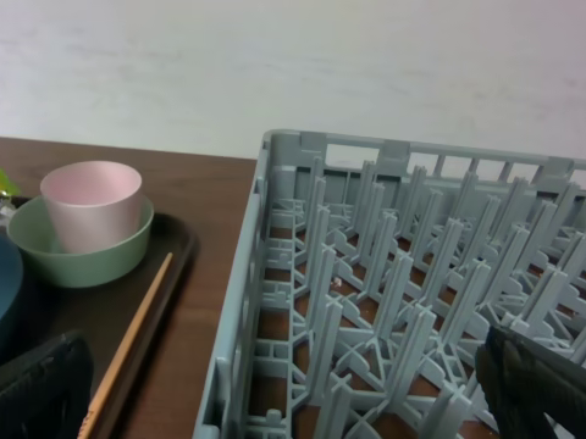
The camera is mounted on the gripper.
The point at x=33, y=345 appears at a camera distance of 28 centimeters.
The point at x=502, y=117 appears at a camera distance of 58 centimeters.
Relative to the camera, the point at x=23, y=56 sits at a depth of 53 centimeters.
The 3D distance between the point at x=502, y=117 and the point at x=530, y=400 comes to 58 centimeters.
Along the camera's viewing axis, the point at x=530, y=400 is 8 centimeters out.
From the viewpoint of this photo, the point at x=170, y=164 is 56 centimeters away.
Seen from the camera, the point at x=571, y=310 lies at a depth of 37 centimeters.
